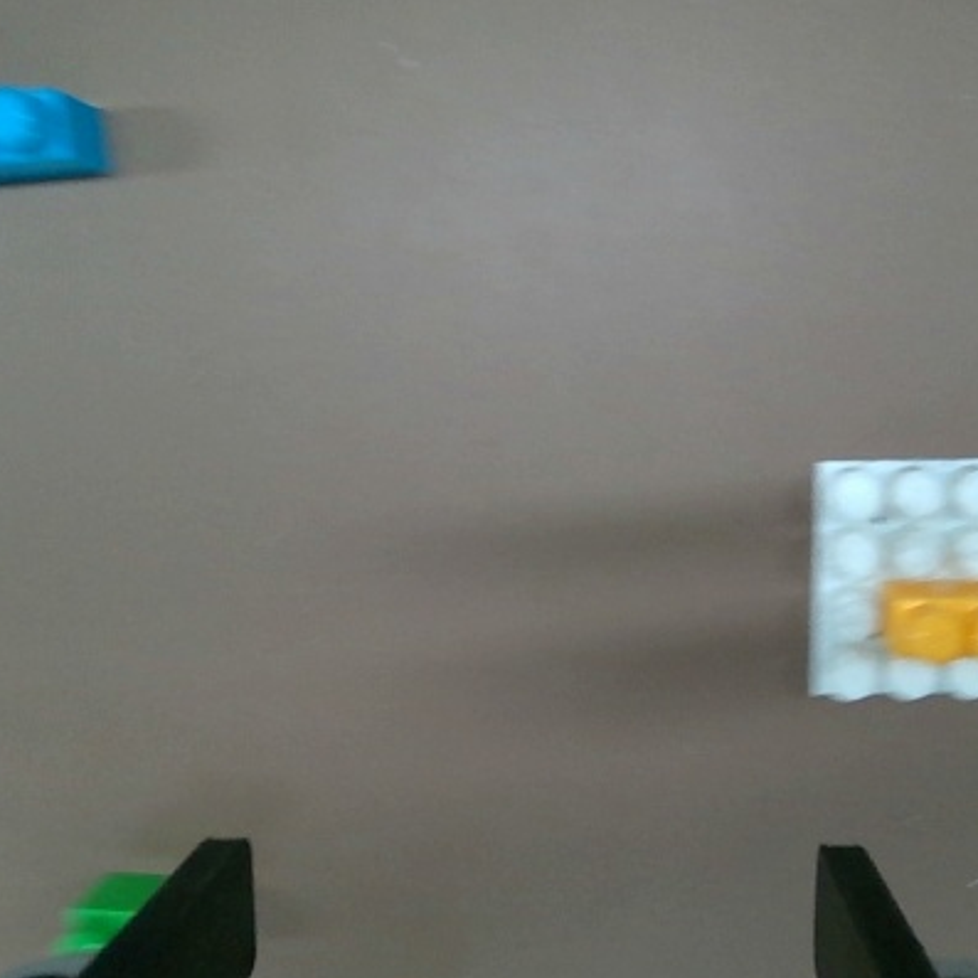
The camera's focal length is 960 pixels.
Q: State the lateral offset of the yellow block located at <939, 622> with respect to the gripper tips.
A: 6.8 inches right, approximately.
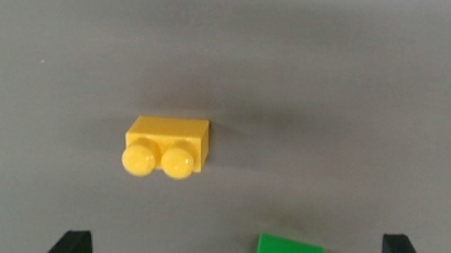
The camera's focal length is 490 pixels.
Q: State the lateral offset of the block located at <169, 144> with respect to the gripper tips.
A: 2.8 inches left, approximately.
